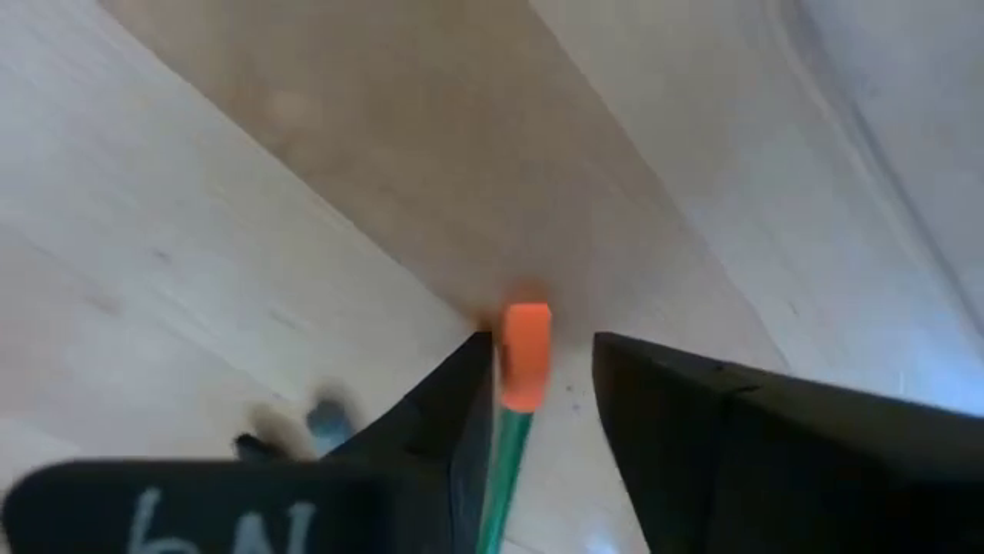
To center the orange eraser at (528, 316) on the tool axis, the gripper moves 0.00 m to the left and 0.01 m up.
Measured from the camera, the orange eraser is 0.11 m away.
